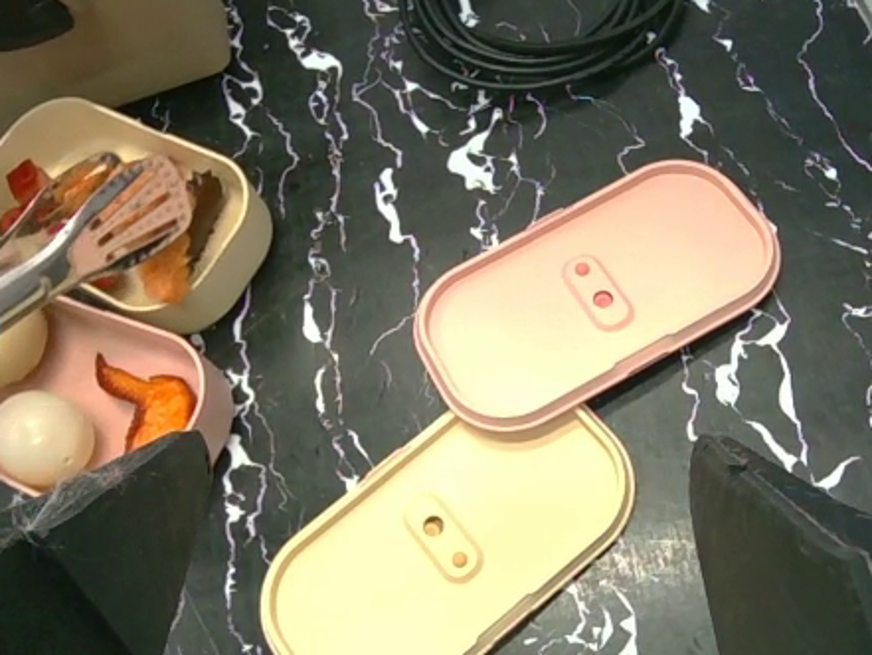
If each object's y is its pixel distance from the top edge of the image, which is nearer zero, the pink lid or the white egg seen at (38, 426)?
the pink lid

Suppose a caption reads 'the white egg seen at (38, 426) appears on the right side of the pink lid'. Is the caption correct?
no

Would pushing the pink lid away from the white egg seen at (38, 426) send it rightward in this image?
yes

